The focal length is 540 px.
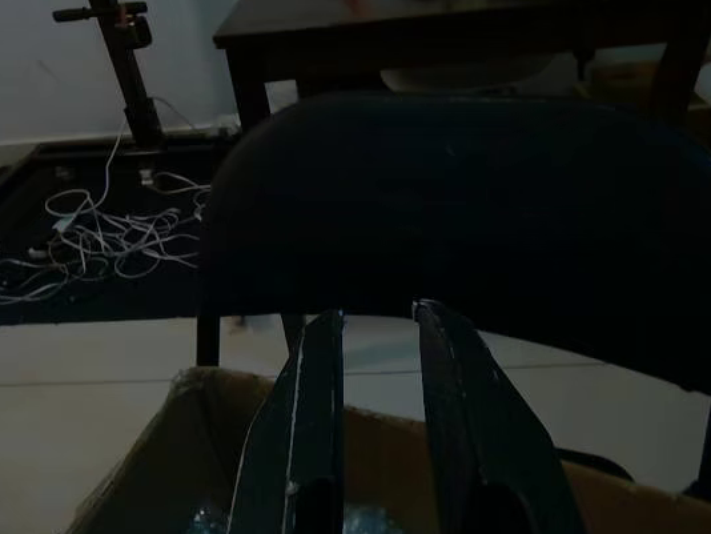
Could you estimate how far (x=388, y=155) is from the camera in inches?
16.51

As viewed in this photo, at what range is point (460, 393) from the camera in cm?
7.9

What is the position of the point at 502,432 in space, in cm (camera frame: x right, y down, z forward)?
(1.9, 2.2, 7.3)

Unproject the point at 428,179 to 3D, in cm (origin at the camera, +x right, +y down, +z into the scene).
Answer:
(5.4, -6.7, 41.5)

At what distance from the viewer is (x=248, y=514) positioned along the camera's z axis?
2.54 inches

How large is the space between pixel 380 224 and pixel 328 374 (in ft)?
1.162

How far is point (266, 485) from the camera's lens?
0.067m

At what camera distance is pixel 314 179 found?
0.436m

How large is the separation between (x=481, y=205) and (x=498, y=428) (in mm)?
349

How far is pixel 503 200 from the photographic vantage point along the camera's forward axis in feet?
1.321

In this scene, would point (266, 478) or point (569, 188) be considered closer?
point (266, 478)

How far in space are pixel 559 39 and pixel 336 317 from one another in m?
0.787

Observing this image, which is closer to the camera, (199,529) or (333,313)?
(333,313)

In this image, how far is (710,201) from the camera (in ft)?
1.177

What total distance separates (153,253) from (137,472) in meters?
1.203

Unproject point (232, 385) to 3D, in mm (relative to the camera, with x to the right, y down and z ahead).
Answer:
(-96, 91, 423)

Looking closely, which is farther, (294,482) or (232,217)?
(232,217)

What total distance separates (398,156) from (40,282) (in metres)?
1.345

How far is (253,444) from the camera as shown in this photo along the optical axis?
0.238ft

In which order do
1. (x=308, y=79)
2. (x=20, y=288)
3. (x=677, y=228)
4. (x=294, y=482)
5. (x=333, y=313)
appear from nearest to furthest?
(x=294, y=482), (x=333, y=313), (x=677, y=228), (x=308, y=79), (x=20, y=288)

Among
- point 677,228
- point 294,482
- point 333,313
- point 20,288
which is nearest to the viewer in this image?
point 294,482

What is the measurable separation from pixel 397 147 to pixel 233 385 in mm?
222

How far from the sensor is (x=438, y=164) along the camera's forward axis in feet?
1.347
